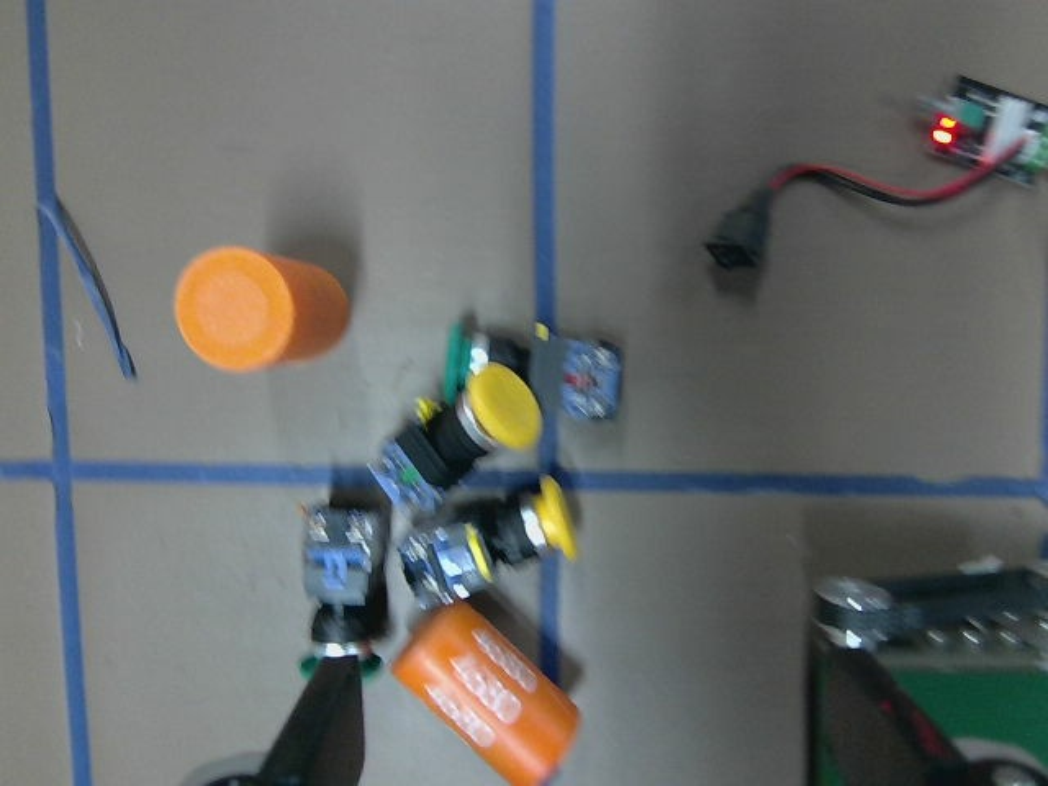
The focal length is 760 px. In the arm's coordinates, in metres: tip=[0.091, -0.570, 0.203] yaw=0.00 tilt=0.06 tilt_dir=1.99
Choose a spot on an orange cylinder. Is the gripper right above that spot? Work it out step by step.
Orange cylinder: at (456, 664)
Where the gripper would land: (567, 487)
Gap right in the image ≈ -0.051 m
Gap up in the image ≈ -0.070 m
Image right, in the arm's axes = (cos(yaw), sin(yaw)) = (cos(0.00), sin(0.00)) = (1.000, 0.000)
Image up, in the arm's axes = (-sin(yaw), cos(yaw)) = (0.000, 1.000)
Move = gap right * image right + gap up * image up = -0.051 * (1.000, 0.000) + (-0.070) * (0.000, 1.000) = (-0.051, -0.070) m
Target = tip + move = (0.091, -0.570) + (-0.051, -0.070) = (0.040, -0.640) m
Length of the move = sqrt((-0.051)^2 + (-0.070)^2) = 0.087 m
Lined up (within 0.02 m)? 0.087 >= 0.02, so no
